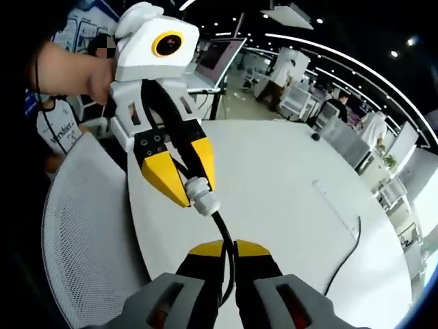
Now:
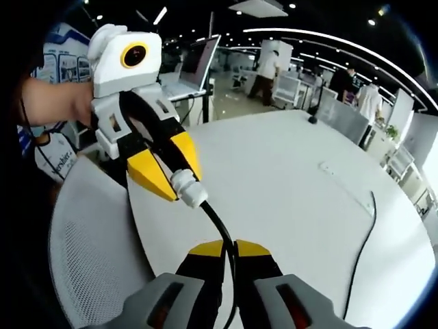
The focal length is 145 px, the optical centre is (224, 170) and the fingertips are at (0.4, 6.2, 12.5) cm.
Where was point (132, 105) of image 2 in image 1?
[154, 96]
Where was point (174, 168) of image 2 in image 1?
[190, 174]
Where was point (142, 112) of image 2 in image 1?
[163, 106]
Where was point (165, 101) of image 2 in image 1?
[189, 100]
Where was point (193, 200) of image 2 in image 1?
[206, 209]
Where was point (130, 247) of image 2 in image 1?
[124, 236]
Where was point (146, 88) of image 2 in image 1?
[171, 81]
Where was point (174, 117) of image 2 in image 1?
[197, 119]
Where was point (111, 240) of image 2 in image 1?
[106, 226]
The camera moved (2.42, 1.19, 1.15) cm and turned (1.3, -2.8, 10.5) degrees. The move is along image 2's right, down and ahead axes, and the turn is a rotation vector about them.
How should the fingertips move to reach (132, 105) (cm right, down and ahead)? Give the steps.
Match in image 1: (154, 96)
Lens distortion: too large to triangulate
Depth by eye ≈ 13.1 cm
Right of the camera ≈ -10.7 cm
Down from the camera ≈ -7.6 cm
Offset = (right, down, depth) - fingertips = (-10.7, -7.6, 13.1) - (0.4, 6.2, 12.5) = (-11.1, -13.8, 0.6) cm
Would the fingertips close on that exact spot? no
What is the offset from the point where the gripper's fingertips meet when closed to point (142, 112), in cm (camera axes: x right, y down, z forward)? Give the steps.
Match in image 1: (163, 106)
Lens distortion: too large to triangulate
Depth by eye ≈ 13.2 cm
Right of the camera ≈ -9.1 cm
Down from the camera ≈ -6.5 cm
Offset = (right, down, depth) - fingertips = (-9.1, -6.5, 13.2) - (0.4, 6.2, 12.5) = (-9.5, -12.7, 0.7) cm
Would the fingertips close on that exact spot? no
